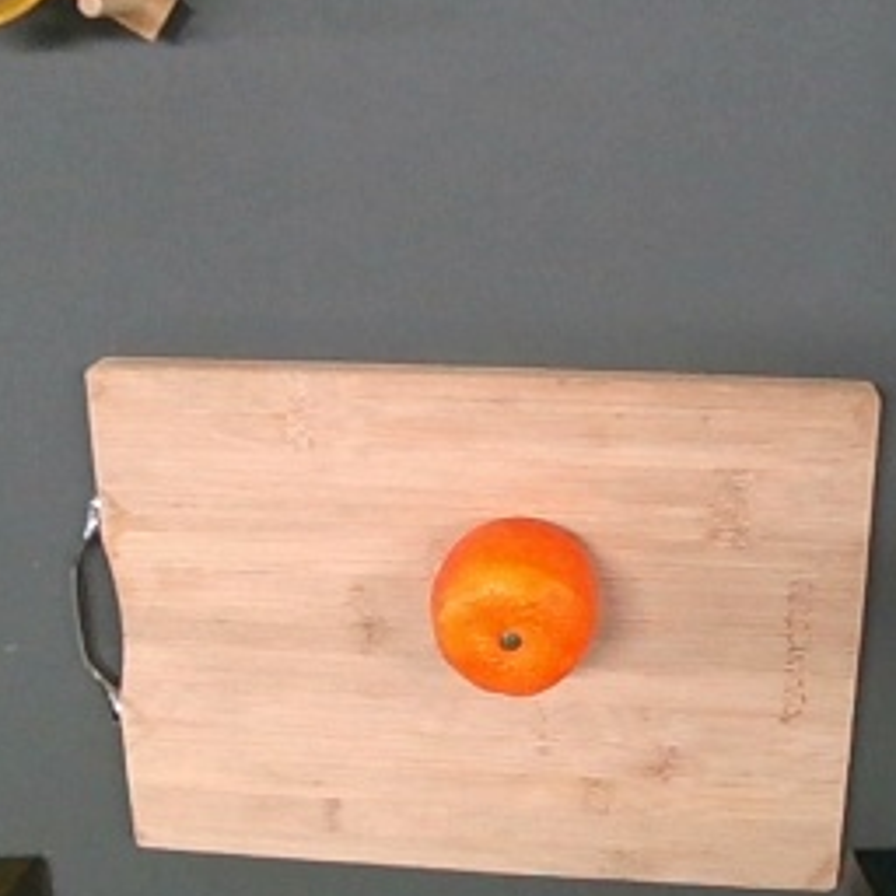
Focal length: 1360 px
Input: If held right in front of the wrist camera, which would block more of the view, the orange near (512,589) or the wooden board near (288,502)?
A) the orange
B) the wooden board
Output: B) the wooden board
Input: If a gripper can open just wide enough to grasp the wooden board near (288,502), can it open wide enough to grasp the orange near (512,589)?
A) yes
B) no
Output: A) yes
